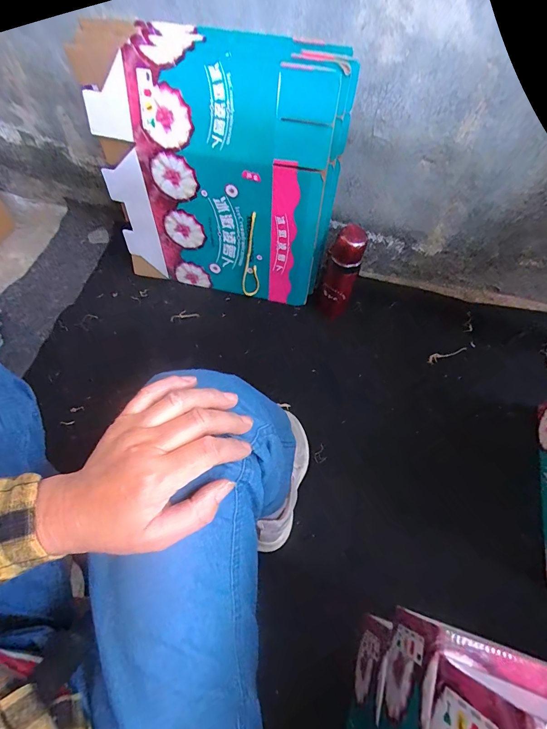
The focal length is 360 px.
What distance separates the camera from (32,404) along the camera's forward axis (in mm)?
432

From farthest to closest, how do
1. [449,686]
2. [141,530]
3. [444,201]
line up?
[444,201], [449,686], [141,530]

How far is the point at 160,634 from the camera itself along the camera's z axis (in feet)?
0.79

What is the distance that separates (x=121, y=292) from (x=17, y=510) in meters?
0.77

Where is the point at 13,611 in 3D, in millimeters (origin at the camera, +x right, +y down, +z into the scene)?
(-257, 244, 353)

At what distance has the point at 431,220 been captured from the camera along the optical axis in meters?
0.76

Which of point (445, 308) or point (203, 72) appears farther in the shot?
point (445, 308)

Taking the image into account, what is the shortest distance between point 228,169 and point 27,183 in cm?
71.7

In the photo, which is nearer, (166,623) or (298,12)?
(166,623)

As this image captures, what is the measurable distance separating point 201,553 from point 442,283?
87.6cm

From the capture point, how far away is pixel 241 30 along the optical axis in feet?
1.81

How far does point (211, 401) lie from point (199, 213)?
0.62 metres

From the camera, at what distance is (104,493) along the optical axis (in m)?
0.22

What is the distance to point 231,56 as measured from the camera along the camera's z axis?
1.814 ft

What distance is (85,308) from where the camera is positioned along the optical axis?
2.956 ft

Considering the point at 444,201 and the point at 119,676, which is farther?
the point at 444,201

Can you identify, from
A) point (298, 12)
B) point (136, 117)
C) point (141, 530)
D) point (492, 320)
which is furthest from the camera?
point (492, 320)

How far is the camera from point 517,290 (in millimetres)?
864

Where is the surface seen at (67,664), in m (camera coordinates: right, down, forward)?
(-0.158, 0.231, 0.274)

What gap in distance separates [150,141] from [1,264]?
0.60 metres

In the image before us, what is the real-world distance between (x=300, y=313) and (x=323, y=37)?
1.668 ft

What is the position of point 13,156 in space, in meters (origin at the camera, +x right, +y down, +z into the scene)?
(-0.676, -0.542, 0.926)

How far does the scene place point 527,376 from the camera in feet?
2.73
